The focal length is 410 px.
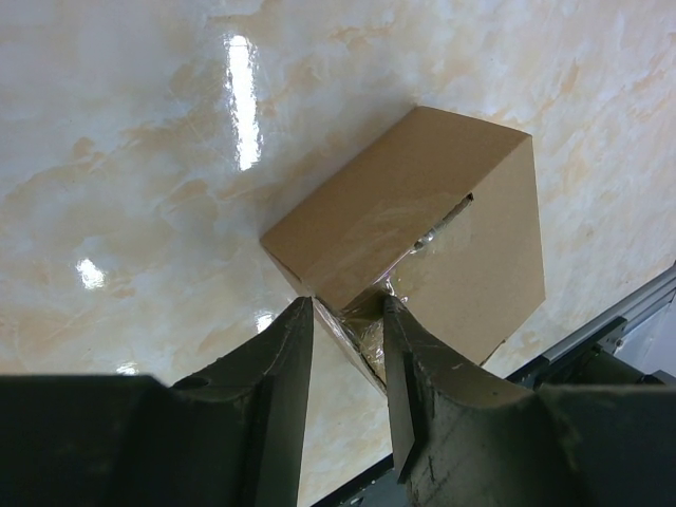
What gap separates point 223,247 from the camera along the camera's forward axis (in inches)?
6.64

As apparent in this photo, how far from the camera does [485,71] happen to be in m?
0.21

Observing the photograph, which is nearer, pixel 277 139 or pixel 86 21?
pixel 86 21

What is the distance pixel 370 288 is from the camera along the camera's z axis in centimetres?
13.9

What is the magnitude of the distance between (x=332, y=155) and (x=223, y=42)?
6.3cm

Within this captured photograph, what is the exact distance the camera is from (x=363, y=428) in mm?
293

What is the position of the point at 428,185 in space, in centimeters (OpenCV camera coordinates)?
(3.2, -2.6, 15.5)

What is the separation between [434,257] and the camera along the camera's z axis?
0.15m

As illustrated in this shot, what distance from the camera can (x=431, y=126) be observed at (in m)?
0.18

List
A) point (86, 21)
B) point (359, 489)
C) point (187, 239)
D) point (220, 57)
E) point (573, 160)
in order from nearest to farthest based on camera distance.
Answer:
point (86, 21) → point (220, 57) → point (187, 239) → point (573, 160) → point (359, 489)

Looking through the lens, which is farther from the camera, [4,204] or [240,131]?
[240,131]

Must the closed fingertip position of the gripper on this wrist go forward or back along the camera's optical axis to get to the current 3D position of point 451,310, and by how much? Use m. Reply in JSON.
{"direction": "forward", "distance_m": 0.023}

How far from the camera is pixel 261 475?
0.07m

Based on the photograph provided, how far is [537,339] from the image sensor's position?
1.367 feet

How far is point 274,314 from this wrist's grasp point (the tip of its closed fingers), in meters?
0.06

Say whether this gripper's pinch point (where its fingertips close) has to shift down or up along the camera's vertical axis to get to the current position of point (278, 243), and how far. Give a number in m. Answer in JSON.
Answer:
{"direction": "up", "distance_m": 0.024}

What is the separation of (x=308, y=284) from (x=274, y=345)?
0.05 metres

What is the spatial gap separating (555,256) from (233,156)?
305 millimetres

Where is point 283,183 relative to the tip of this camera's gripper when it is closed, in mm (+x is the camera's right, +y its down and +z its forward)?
(-26, -49, 23)

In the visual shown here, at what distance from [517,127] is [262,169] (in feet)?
0.55

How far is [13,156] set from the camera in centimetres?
11.7

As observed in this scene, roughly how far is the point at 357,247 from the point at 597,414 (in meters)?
0.12

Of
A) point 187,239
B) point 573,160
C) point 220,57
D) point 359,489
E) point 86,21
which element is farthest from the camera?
point 359,489

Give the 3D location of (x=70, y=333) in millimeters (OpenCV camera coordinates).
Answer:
(-99, 29, 147)

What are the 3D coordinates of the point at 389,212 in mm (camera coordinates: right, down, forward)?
(17, -15, 154)

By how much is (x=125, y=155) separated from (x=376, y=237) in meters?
0.09
